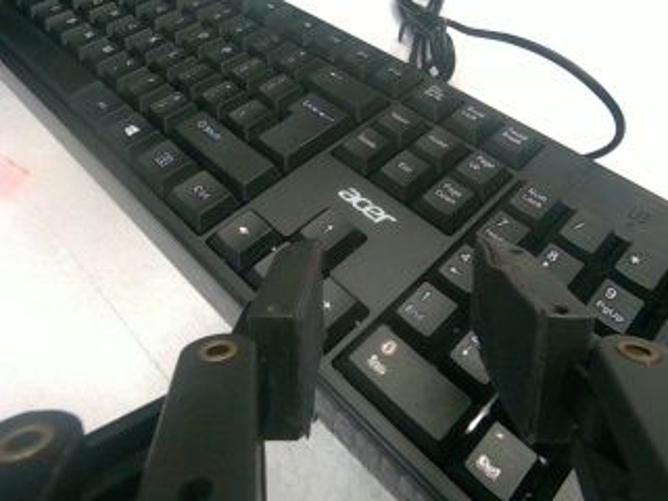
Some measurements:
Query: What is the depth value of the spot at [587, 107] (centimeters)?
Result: 21.3 centimeters
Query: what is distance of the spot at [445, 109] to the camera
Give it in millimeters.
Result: 180 millimeters
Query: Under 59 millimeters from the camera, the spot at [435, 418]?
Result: No
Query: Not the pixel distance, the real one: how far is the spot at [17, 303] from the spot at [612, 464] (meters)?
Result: 0.176 meters
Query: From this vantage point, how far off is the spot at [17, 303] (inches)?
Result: 6.2 inches
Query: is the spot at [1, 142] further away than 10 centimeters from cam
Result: Yes
